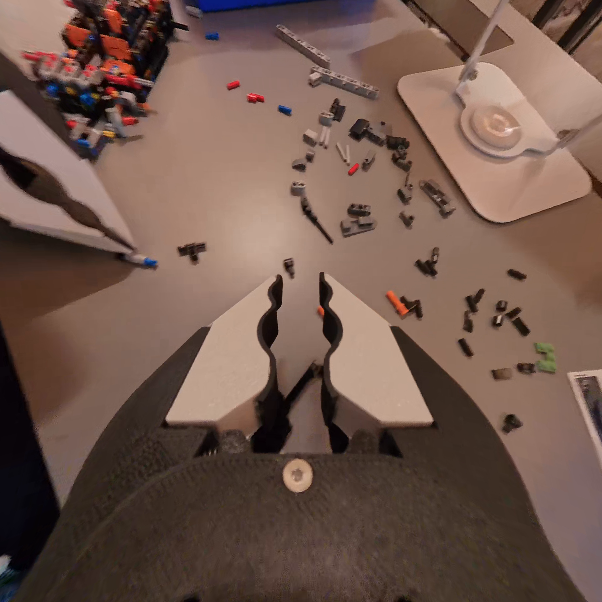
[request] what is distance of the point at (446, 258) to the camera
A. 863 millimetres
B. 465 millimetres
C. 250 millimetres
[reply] C. 250 millimetres
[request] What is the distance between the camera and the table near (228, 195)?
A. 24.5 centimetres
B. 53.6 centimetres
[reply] A. 24.5 centimetres
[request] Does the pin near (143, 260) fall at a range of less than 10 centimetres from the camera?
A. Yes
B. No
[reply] B. No
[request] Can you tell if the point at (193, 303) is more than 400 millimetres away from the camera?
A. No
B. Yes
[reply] A. No
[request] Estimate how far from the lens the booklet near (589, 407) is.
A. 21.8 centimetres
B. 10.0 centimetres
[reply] A. 21.8 centimetres
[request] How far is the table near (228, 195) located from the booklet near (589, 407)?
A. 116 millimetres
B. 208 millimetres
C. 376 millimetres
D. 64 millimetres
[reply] C. 376 millimetres
